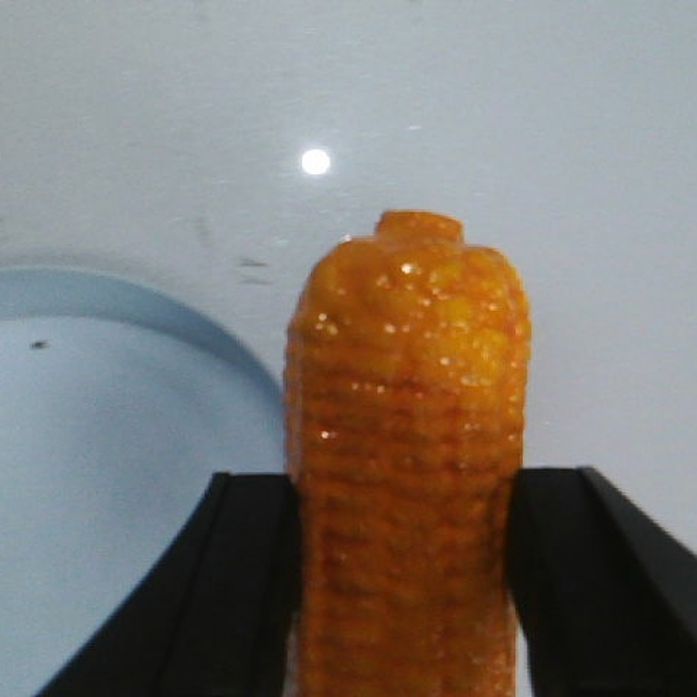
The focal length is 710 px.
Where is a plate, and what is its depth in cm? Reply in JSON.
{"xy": [93, 402], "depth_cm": 23.8}
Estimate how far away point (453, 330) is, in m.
0.103
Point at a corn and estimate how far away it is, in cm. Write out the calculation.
Pixel: (408, 330)
Endpoints: (286, 453), (520, 453)
Apparent span = 520 - 286 = 234 px
True span: about 3.6 cm
Distance from the camera = focal length * true span / apparent span = 710 * 3.6 / 234 = 10.9 cm
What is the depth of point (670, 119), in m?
0.289
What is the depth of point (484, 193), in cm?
27.2
